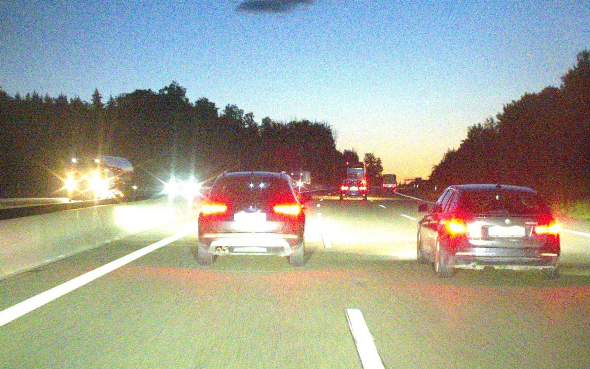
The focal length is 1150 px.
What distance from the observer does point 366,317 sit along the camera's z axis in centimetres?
1244

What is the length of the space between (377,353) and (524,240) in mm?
5485

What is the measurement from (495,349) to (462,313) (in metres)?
2.64

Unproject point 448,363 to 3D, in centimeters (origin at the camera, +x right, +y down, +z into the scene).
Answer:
(127, 147, 954)

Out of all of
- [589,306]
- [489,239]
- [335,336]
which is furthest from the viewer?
[489,239]

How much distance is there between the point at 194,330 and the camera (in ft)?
37.1

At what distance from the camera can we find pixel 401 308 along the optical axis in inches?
525

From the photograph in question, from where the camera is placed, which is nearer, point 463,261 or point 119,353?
point 119,353

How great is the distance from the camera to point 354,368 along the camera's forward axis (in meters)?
9.26

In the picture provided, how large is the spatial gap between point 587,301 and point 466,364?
17.4ft

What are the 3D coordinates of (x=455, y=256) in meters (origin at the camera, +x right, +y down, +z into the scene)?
(2.26, 1.01, 16.24)

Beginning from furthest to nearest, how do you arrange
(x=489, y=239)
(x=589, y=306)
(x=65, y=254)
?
(x=65, y=254) → (x=489, y=239) → (x=589, y=306)

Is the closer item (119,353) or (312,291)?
(119,353)

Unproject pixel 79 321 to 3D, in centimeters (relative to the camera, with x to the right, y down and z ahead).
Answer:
(-221, 140, 1187)

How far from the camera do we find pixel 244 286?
51.5 ft

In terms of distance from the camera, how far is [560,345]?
1053 centimetres

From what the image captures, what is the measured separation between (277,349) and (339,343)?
662 mm

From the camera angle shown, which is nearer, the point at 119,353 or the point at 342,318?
the point at 119,353

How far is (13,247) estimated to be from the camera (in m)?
17.3

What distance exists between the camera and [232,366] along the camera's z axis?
9.26 meters

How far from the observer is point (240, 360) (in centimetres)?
954

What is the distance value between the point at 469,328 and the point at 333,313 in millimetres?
1719

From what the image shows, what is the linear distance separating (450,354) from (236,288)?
5.93 meters
